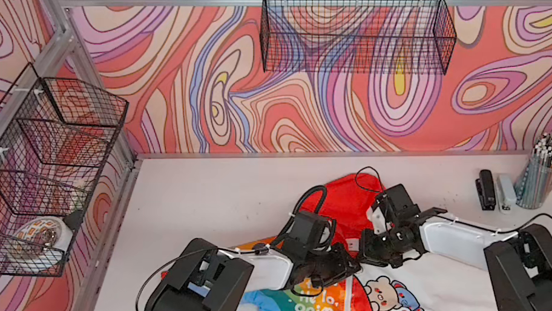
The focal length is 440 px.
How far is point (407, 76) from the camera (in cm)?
109.2
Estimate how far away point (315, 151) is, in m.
1.27
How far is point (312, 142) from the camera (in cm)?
124.4
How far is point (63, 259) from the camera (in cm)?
66.7
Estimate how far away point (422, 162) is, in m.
1.20
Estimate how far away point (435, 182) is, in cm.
116.4
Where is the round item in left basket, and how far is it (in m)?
(46, 239), 0.718 m
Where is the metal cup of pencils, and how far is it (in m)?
(551, 154), 0.976 m
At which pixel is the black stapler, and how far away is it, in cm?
(486, 191), 110.1 cm
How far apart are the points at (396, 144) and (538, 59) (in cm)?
40.2
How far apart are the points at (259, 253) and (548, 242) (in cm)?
41.3
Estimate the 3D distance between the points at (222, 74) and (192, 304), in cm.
69.1
